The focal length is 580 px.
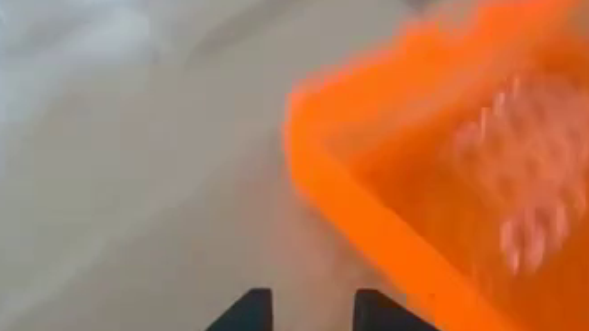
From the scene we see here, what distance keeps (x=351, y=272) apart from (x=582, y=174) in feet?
0.37

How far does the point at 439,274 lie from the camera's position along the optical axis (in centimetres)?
17.2

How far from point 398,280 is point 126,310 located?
0.273ft

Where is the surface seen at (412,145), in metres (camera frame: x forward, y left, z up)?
(0.225, -0.045, 0.007)

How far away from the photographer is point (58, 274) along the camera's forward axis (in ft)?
0.53

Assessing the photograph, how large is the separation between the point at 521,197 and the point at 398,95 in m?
0.06

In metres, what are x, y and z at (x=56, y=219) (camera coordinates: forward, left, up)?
(0.175, 0.074, -0.017)

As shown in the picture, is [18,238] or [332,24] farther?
[332,24]

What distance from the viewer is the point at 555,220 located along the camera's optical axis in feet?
0.70

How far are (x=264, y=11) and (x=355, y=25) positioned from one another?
0.04 meters

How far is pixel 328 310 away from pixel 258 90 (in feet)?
0.34

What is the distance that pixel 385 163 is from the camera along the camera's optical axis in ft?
0.70

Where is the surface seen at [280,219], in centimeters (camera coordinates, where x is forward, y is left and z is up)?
(19.4, 0.5, -1.8)

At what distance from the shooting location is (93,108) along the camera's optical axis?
0.695 feet

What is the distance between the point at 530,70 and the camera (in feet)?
0.92

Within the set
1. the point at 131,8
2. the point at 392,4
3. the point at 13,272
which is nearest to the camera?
the point at 13,272

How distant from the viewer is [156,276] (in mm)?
168

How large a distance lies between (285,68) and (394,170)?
2.80 inches

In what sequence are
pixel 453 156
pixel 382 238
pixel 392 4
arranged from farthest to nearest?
pixel 392 4, pixel 453 156, pixel 382 238

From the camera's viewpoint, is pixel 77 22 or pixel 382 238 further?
pixel 77 22

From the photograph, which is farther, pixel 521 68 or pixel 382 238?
pixel 521 68

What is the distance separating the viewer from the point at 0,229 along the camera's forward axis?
0.551 ft

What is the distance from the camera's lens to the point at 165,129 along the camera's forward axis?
0.21 meters
